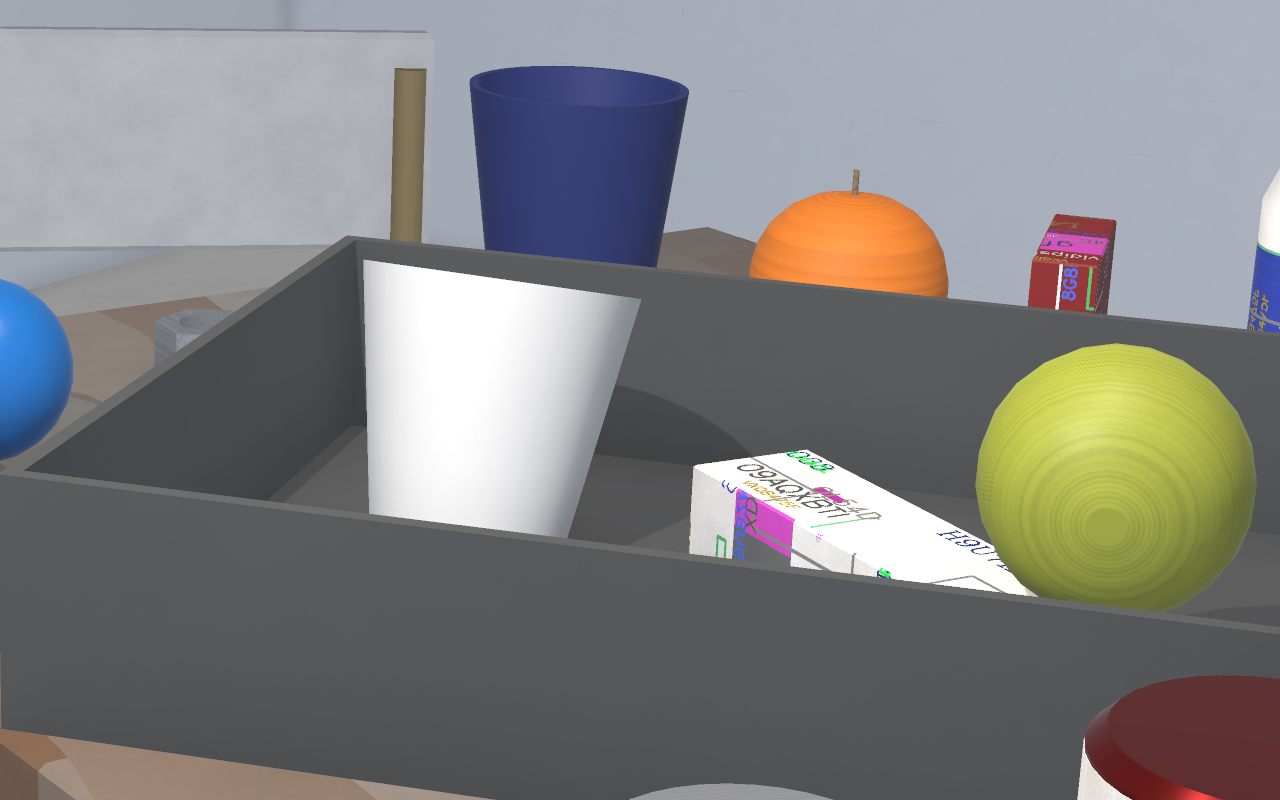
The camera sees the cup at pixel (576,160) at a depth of 114 centimetres.
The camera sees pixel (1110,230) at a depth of 114 centimetres.
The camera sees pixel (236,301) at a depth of 123 centimetres.
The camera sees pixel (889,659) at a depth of 72 centimetres.
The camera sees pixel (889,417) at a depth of 101 centimetres.
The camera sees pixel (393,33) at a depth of 242 centimetres.
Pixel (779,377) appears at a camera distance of 102 centimetres.
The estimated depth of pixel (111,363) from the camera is 113 centimetres.
